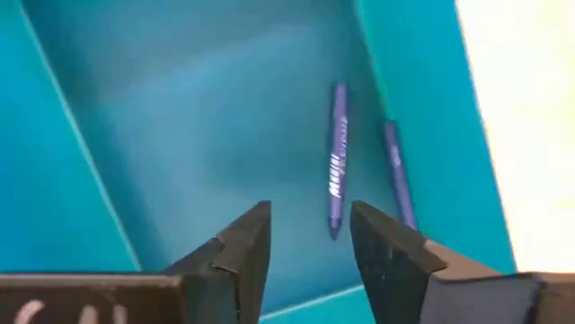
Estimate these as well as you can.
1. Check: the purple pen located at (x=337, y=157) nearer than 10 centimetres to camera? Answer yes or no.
no
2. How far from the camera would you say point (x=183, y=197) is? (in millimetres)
171 millimetres
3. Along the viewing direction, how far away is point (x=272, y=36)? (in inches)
6.2 inches
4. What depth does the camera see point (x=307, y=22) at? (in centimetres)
15.8 centimetres
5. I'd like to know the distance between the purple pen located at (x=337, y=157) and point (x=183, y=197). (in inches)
3.6 inches
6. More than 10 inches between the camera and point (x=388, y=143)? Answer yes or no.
no
